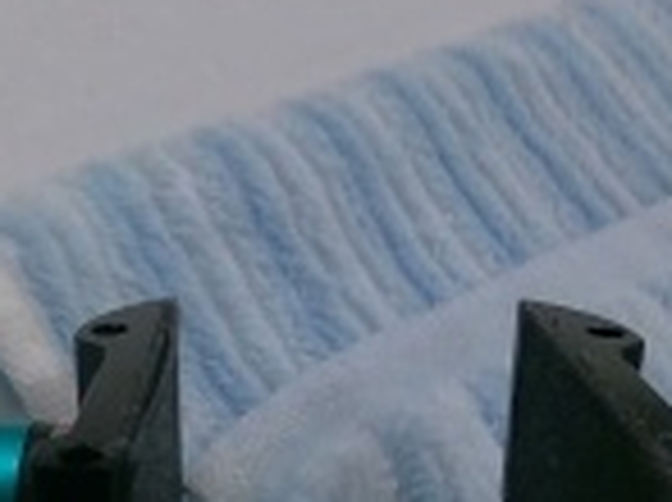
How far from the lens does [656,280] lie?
18.0cm

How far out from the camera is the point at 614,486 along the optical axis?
8.2 cm

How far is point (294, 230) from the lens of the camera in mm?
165

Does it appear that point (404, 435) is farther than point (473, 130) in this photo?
No

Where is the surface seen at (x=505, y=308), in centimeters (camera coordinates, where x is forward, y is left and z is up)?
(16.6, -2.7, -1.0)

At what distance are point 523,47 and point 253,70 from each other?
0.197 feet

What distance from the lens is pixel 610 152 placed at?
7.92 inches

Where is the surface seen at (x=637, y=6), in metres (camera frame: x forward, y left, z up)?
(0.237, -0.068, 0.055)

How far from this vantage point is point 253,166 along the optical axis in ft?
0.56

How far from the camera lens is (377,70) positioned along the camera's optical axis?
19.5 cm

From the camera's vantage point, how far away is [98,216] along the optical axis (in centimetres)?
14.9

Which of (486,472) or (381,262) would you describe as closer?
(486,472)

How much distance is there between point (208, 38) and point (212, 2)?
0.44 inches

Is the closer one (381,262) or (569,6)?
(381,262)

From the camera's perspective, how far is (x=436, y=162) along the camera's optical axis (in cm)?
18.5

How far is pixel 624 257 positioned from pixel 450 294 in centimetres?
3.7

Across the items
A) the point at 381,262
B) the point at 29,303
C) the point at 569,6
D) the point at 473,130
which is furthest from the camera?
the point at 569,6

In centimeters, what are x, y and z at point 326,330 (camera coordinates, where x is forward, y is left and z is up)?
(15.1, 0.2, -1.2)

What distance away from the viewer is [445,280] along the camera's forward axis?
16.8cm

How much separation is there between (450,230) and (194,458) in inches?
2.86

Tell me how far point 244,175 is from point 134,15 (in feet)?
0.15

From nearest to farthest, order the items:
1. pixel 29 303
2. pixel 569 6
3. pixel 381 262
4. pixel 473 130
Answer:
pixel 29 303 < pixel 381 262 < pixel 473 130 < pixel 569 6
